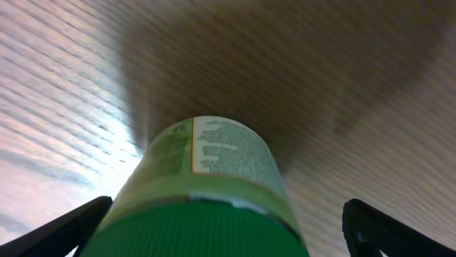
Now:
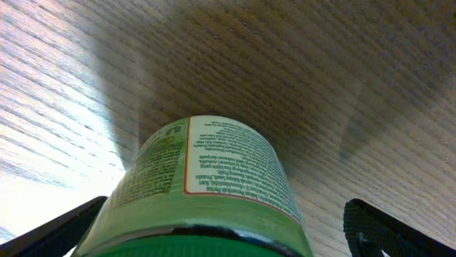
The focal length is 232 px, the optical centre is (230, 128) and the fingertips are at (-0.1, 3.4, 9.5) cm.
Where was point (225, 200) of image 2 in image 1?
[224, 179]
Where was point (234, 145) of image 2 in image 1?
[232, 139]
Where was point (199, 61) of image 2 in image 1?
[201, 69]
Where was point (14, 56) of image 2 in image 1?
[42, 64]
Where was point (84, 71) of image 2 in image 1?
[101, 77]
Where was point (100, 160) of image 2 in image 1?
[112, 157]
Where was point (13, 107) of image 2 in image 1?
[38, 110]
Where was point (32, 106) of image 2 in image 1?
[54, 109]
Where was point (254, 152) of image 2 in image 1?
[248, 145]
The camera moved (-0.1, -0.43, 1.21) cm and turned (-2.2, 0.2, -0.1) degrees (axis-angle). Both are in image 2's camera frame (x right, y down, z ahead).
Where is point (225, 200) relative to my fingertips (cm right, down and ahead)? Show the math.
Match in image 1: (224, 179)
Lens distortion: small
Corrected for the turn = (224, 179) rotated by (2.2, -0.2, 0.1) degrees = (223, 170)
Parallax in y = 170 - 200 = -30 px
Pixels from centre = 170 - 128 = 42 px
Depth = (focal length × move down - pixels from centre × move ahead) / parallax = (232 × (-0.43) - 42 × 1.21) / (-30) = (-99.76 - 50.82) / (-30) = -150.58 / (-30) = 5.0 cm
Right of the camera = (x - centre x) × depth / focal length = (225 - 230) × 5.0 / 232 = -0.1 cm
Down from the camera = (y - centre y) × depth / focal length = (200 - 128) × 5.0 / 232 = 1.6 cm
Offset = (right, down, depth) - fingertips = (-0.1, 1.6, 5.0) - (-0.1, 3.4, 9.5) = (0.0, -1.8, -4.5) cm
Would the fingertips close on that exact spot? no
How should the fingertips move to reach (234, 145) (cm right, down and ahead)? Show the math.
Match in image 1: (232, 139)
Lens distortion: small
Corrected for the turn = (232, 139) rotated by (2.2, -0.2, 0.1) degrees = (231, 130)
Parallax in y = 130 - 145 = -15 px
Pixels from centre = 130 - 128 = 2 px
Depth = (focal length × move down - pixels from centre × move ahead) / parallax = (232 × (-0.43) - 2 × 1.21) / (-15) = (-99.76 - 2.42) / (-15) = -102.18 / (-15) = 6.8 cm
Right of the camera = (x - centre x) × depth / focal length = (234 - 230) × 6.8 / 232 = 0.1 cm
Down from the camera = (y - centre y) × depth / focal length = (145 - 128) × 6.8 / 232 = 0.5 cm
Offset = (right, down, depth) - fingertips = (0.1, 0.5, 6.8) - (-0.1, 3.4, 9.5) = (0.2, -2.9, -2.7) cm
Would the fingertips close on that exact spot? no
